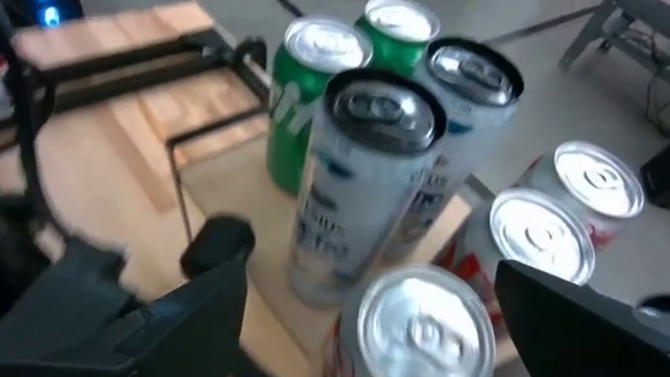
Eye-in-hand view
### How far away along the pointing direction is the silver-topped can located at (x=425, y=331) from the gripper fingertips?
around 0.027 meters

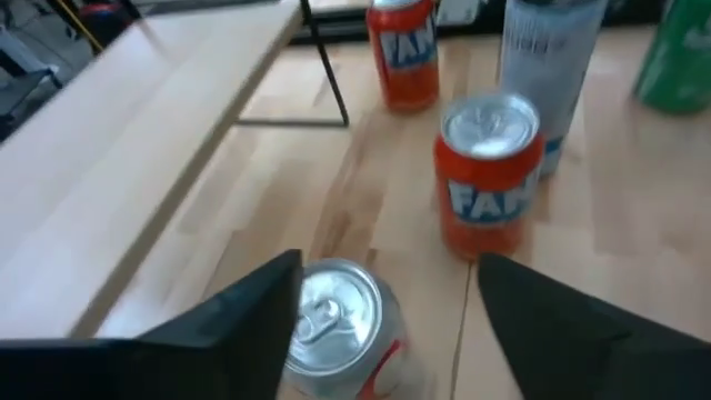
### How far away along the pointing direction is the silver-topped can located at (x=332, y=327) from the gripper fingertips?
around 0.034 meters

